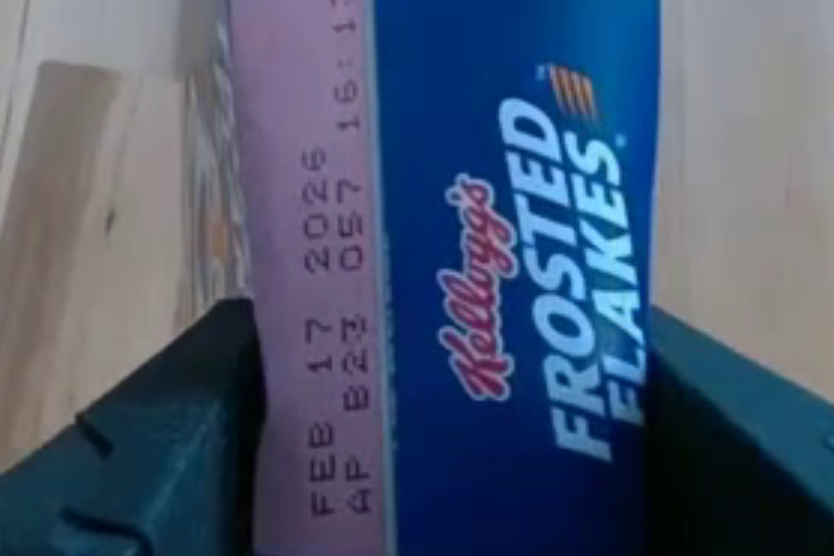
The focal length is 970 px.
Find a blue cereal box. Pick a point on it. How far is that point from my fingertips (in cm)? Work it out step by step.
Where the fingertips would meet: pixel (442, 337), depth: about 10.9 cm
Blue cereal box: pixel (452, 234), depth: about 8.6 cm
Ahead = object depth - fingertip depth = 8.6 - 10.9 = -2.3 cm
Right of the fingertips: about -0.1 cm
Down from the fingertips: about -1.3 cm
Distance = sqrt(ahead^2 + right^2 + down^2) = sqrt((-2.3)^2 + (-0.1)^2 + (-1.3)^2) = 2.6 cm
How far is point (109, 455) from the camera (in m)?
0.068
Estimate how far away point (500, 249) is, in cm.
8.6
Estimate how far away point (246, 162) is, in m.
0.086
